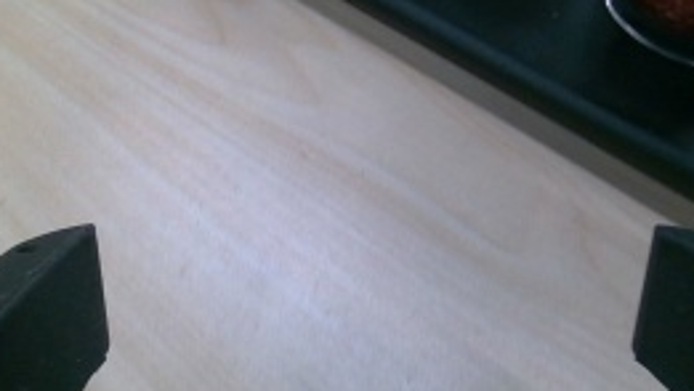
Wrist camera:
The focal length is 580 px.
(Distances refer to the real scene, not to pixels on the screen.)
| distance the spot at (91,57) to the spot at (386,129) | 10 centimetres |
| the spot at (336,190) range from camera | 16 centimetres |
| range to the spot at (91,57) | 19 centimetres |
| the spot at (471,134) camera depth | 17 centimetres |
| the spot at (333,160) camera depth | 17 centimetres |
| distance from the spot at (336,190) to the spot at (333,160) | 1 centimetre |
